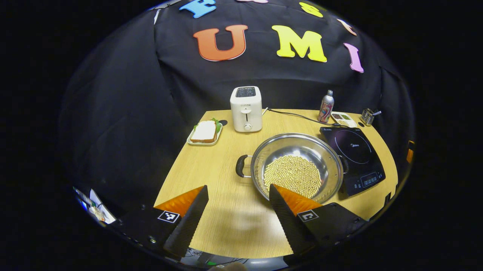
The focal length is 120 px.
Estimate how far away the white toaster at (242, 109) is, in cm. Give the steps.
Actual size ≈ 11.5 cm
Opposite edges: (231, 110), (261, 108)
Apparent size = √((261 − 231)² + (110 − 108)²) = 30 px
Depth = focal length × actual size ÷ apparent size = 120 × 11.5 ÷ 30 = 46.0 cm
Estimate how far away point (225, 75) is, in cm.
62.8
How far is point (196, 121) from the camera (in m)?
0.818
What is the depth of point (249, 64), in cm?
57.7
